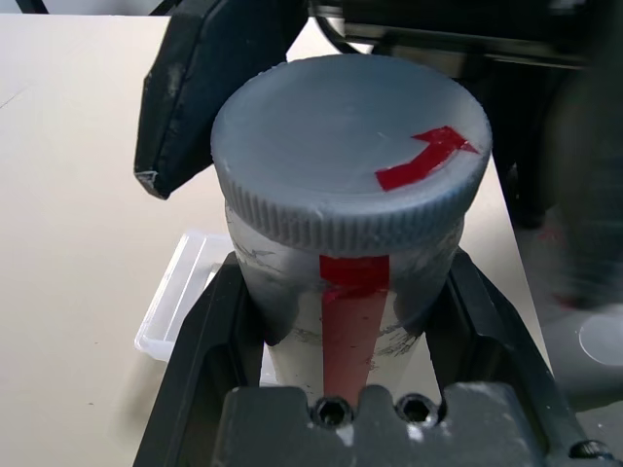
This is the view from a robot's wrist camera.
Prompt: If the fingers spread to 38 mm, is the grey cap at (341, 145) too wide for them? Write 1 for yes and 0 for no.
Response: 1

Prompt: To get to the grey cap at (341, 145), what vertical direction in the photo does the bottle at (350, 311) need to move in?
Response: up

